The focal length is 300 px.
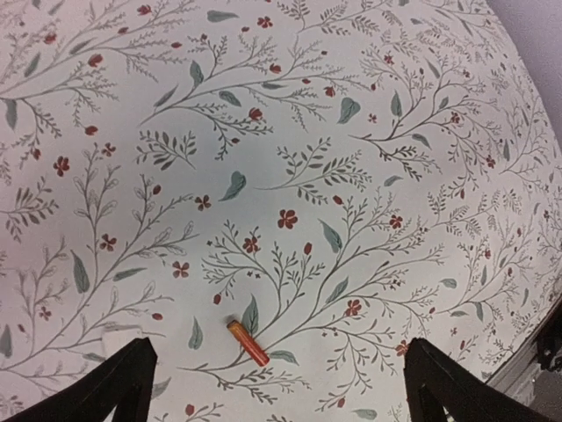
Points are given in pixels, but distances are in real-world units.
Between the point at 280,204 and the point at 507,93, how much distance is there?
410 mm

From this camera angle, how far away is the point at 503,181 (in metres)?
0.313

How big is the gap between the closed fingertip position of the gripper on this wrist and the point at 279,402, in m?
0.167

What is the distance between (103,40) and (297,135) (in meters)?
0.215

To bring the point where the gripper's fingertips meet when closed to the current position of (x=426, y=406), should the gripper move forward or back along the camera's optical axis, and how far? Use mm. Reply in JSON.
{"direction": "back", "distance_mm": 17}

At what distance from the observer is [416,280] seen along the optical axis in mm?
261

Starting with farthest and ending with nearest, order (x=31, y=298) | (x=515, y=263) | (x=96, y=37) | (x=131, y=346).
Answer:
(x=515, y=263), (x=96, y=37), (x=31, y=298), (x=131, y=346)

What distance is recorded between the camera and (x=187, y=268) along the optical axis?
0.717 ft

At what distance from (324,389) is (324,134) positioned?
0.225 meters

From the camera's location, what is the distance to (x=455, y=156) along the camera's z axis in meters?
0.295

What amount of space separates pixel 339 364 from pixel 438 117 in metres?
0.279

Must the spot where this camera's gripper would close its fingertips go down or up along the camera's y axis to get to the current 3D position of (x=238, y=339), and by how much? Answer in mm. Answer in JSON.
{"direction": "down", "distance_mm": 49}

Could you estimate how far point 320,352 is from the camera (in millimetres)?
231

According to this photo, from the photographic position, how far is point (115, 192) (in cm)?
21.4

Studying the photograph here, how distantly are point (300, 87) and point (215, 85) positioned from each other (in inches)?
3.07

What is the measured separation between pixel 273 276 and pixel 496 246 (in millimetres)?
274

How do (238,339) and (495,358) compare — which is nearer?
(238,339)

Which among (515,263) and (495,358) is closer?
(495,358)

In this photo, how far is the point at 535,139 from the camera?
352mm

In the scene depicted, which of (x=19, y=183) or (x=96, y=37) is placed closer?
(x=19, y=183)

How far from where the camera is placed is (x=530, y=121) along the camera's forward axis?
1.170 ft

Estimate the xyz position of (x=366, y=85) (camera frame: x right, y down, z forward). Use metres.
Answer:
(0.090, -0.123, 0.280)

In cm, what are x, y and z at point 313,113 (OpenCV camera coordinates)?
(3.2, -8.4, 26.1)

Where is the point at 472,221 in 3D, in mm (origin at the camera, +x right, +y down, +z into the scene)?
(218, 17, 289)

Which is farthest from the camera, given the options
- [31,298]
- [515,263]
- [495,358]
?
[515,263]

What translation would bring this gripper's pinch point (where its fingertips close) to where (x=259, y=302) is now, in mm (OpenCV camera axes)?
(-15, 23, 134)

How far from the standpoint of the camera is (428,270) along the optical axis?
0.266m
